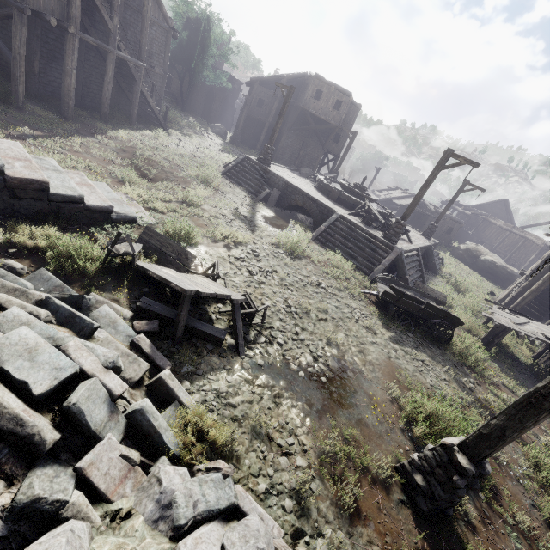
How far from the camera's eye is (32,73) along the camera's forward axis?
14.3 meters

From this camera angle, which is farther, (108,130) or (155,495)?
(108,130)

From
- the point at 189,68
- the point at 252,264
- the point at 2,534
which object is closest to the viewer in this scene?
the point at 2,534

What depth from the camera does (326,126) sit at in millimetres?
30219

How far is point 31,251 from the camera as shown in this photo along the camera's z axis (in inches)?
223

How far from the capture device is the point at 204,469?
3562 millimetres

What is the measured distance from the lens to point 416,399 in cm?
698

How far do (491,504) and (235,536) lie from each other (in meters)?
5.33

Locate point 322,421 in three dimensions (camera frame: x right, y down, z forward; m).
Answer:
(0.91, 2.80, 5.25)

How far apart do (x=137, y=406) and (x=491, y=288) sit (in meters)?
29.0

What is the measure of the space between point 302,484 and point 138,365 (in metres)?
3.05

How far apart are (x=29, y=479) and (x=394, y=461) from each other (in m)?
5.47

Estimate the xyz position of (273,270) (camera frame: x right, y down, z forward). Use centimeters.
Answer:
(-5, -17, 968)

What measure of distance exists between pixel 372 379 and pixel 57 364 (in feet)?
21.1

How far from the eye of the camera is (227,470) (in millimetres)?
3656

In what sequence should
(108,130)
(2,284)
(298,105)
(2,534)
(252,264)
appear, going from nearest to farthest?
(2,534) < (2,284) < (252,264) < (108,130) < (298,105)

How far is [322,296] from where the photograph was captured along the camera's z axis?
953 centimetres

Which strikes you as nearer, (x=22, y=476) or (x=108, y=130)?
(x=22, y=476)

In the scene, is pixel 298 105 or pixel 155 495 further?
pixel 298 105

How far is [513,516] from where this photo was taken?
17.2 feet

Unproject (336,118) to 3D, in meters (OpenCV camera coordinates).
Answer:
(6.60, -16.84, 29.53)

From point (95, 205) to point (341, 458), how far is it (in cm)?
814

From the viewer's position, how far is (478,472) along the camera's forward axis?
419 cm
